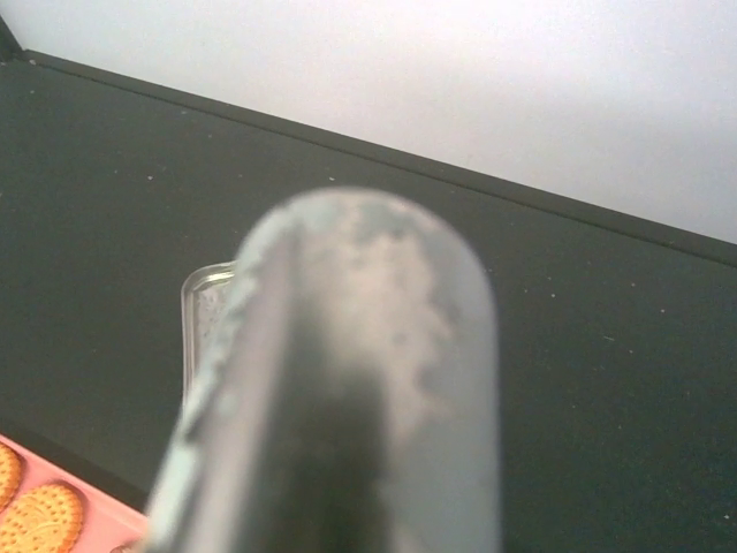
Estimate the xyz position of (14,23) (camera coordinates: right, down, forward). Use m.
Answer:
(-0.460, -0.329, 0.606)

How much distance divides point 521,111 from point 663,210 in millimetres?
137

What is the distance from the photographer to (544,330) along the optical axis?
1.161ft

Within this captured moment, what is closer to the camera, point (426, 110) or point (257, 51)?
point (426, 110)

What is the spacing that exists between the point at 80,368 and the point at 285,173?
23.6cm

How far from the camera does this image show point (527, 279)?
379 mm

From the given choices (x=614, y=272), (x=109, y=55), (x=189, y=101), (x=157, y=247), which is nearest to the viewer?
(x=614, y=272)

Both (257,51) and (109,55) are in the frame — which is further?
(109,55)

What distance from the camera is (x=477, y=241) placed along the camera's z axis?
40.0cm

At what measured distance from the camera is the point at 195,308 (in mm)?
364

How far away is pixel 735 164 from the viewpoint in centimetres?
36.0

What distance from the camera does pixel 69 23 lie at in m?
0.555

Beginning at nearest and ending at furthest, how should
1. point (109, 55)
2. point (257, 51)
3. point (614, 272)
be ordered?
point (614, 272)
point (257, 51)
point (109, 55)

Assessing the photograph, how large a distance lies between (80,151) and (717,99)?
0.540 meters

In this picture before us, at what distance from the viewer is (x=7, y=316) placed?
0.375 meters

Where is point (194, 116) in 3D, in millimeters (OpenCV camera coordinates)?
(-184, -168, 510)

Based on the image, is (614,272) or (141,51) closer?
(614,272)

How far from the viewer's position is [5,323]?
1.218ft

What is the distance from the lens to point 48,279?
1.295ft

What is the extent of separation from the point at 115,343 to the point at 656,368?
37.5cm

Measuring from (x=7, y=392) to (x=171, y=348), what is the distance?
0.122m

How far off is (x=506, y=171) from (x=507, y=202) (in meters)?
0.040

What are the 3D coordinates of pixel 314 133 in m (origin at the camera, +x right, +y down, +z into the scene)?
(-0.054, -0.142, 0.493)
